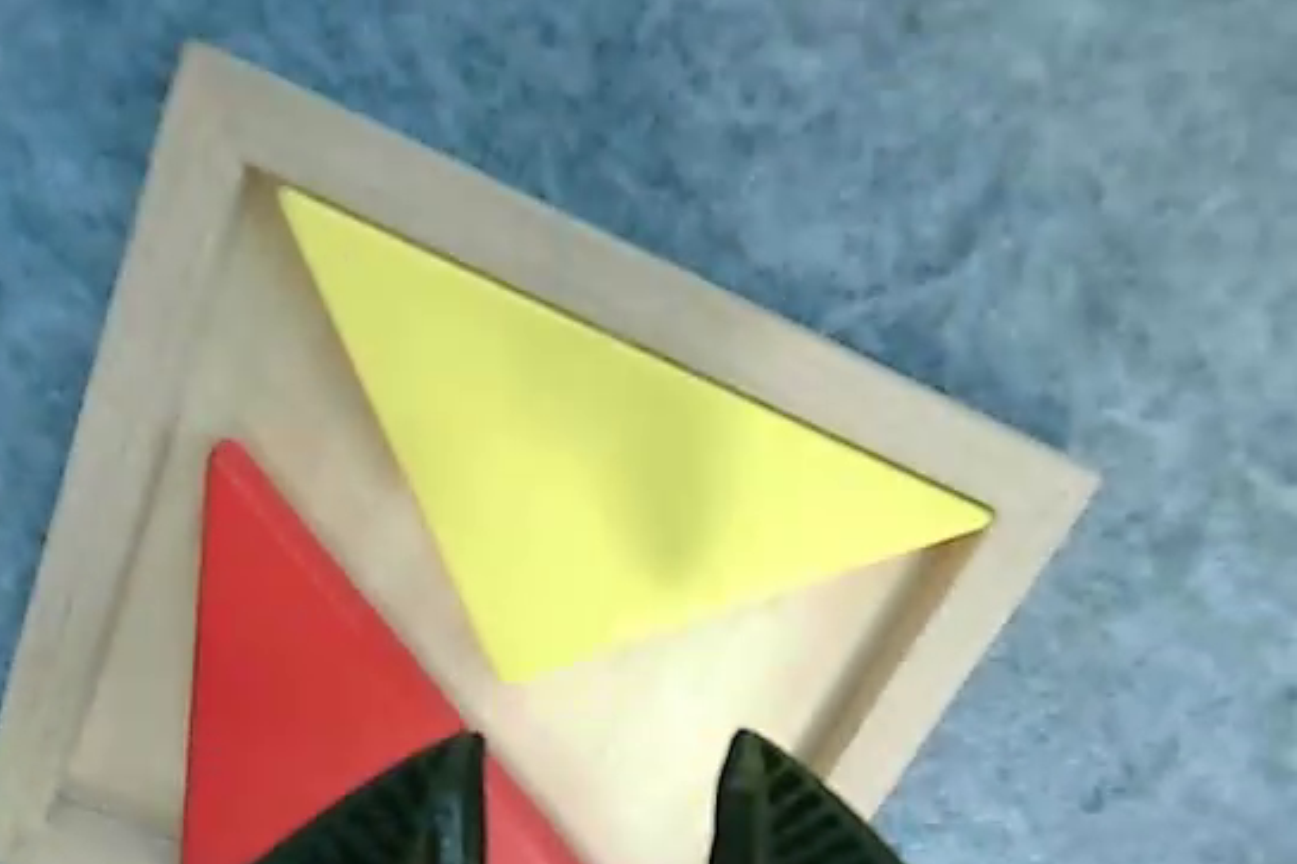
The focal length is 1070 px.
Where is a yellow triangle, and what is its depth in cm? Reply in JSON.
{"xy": [586, 472], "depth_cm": 13.4}
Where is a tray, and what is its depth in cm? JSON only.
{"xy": [122, 472], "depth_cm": 13.7}
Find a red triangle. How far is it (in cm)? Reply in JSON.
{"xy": [298, 684], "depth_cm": 14.7}
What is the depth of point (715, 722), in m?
0.16
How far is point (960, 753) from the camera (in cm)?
16.2
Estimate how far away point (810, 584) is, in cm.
15.0
